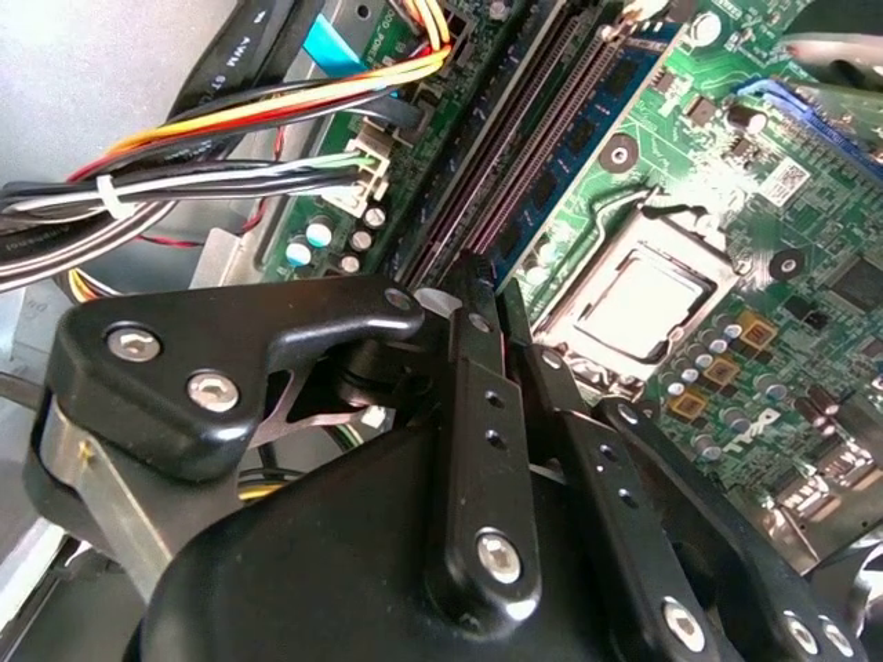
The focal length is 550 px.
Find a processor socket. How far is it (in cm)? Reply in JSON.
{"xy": [642, 297], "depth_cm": 18.6}
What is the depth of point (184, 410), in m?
0.068
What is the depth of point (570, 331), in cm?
19.4
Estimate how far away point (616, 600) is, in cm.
7.1
